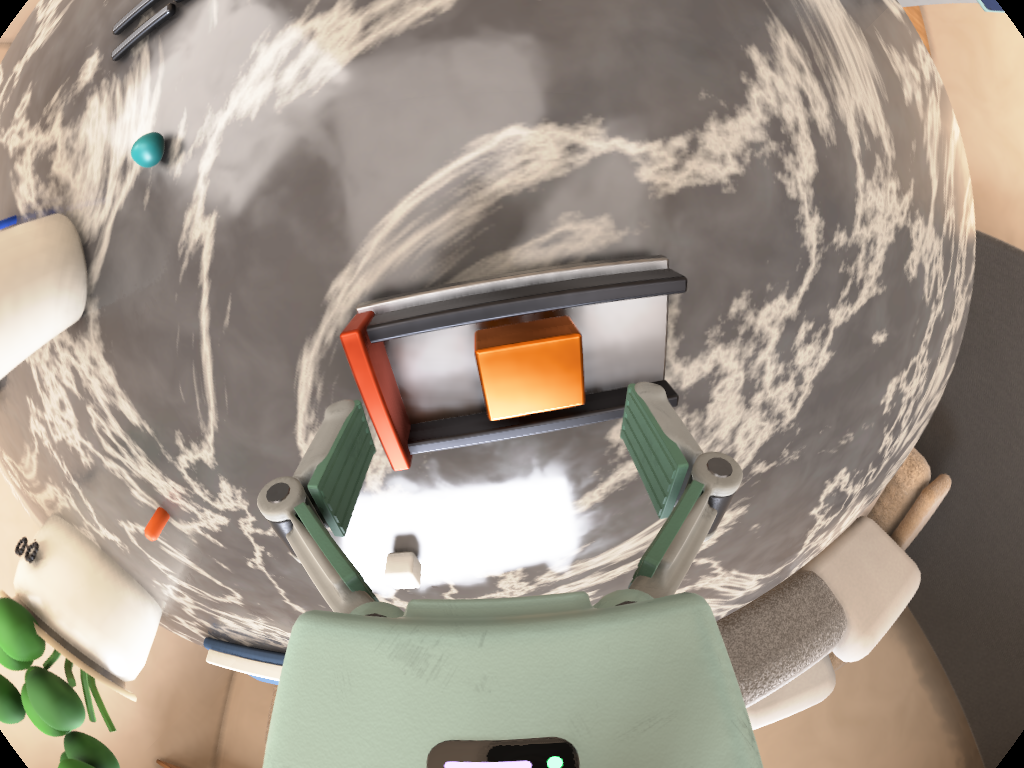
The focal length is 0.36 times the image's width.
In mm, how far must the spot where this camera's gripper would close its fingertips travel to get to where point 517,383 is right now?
27

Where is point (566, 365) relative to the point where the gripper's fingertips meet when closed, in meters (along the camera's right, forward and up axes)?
(0.029, 0.020, 0.020)

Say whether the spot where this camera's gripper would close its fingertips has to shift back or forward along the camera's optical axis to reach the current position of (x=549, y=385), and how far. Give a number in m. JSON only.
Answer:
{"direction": "forward", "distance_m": 0.024}

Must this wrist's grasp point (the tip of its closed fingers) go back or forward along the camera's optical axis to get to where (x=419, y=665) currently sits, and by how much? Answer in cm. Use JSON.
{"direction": "back", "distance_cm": 9.4}

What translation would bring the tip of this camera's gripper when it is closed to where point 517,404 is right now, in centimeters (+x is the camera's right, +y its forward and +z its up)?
(0.9, 2.8, 0.4)

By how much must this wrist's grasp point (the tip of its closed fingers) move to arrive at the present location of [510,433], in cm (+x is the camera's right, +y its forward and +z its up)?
(0.5, 4.3, -1.1)

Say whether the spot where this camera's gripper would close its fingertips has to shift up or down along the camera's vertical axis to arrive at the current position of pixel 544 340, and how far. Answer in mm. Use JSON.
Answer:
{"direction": "up", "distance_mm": 30}

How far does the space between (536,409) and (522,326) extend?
37mm

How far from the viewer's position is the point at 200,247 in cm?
14.1

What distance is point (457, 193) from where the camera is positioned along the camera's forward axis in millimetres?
150

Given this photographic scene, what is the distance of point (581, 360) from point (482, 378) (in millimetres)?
42

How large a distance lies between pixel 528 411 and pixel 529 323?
0.039 meters

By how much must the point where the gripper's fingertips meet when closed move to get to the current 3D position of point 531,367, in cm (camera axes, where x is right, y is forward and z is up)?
(1.4, 1.9, 1.9)

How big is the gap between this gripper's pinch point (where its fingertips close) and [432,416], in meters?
0.066

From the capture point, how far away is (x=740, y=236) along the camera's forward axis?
0.168m

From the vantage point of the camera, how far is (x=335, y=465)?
0.102 metres

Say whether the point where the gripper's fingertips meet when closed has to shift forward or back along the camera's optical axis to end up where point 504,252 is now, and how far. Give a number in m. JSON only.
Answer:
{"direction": "forward", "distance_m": 0.030}

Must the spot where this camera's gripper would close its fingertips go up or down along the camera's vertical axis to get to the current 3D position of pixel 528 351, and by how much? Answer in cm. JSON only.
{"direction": "up", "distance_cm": 2.6}

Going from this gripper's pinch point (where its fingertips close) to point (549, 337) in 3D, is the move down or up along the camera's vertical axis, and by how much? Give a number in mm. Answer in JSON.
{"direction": "up", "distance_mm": 31}

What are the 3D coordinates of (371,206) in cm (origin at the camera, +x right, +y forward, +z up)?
(-6.4, 14.8, 8.1)
